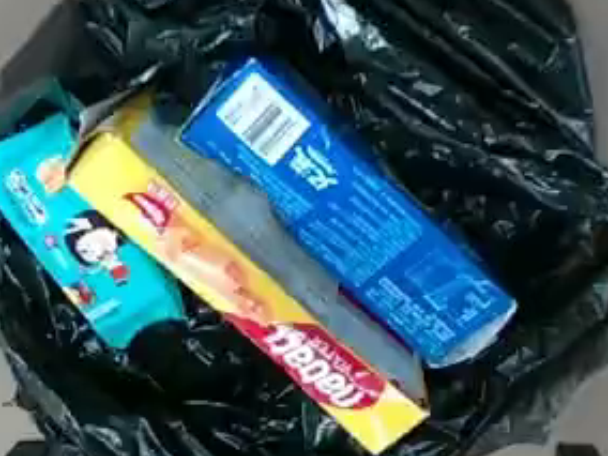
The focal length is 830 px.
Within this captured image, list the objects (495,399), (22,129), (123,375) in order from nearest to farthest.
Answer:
(22,129)
(495,399)
(123,375)

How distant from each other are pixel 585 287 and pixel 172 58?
236mm

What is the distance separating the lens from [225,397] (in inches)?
19.98

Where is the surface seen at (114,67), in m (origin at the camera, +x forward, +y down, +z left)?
(0.374, -0.072, 0.084)

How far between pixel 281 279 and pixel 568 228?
0.16m

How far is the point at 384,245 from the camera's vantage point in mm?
392

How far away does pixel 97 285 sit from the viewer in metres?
0.45

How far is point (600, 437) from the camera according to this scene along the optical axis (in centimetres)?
51.1

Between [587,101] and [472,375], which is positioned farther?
[472,375]

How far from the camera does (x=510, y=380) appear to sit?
454mm

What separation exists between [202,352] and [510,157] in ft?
0.73

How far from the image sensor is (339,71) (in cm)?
38.5

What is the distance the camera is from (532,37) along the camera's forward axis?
36.3 centimetres

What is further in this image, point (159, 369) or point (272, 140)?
point (159, 369)

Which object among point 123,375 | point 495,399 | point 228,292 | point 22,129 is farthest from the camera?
point 123,375

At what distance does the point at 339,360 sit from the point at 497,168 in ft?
0.37

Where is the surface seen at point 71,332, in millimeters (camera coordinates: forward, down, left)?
(490, 60, 133)

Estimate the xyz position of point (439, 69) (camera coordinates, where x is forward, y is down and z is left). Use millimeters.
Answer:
(370, -72, -62)

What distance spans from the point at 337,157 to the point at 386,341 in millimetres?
100

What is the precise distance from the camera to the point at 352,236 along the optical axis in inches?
15.32

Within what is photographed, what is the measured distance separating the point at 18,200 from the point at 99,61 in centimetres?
10.5

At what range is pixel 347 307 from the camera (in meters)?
0.41

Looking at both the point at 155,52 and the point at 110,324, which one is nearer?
the point at 155,52
